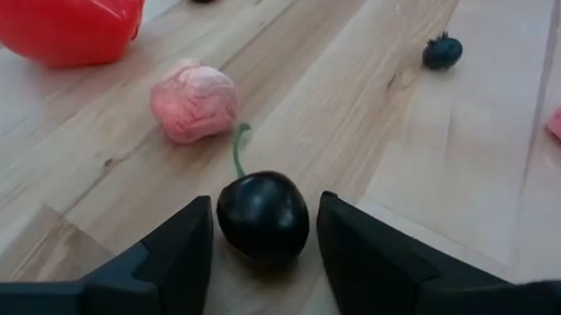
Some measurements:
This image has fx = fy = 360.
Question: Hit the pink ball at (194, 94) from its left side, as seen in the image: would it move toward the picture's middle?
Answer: yes

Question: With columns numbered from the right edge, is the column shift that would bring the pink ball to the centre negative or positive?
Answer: negative

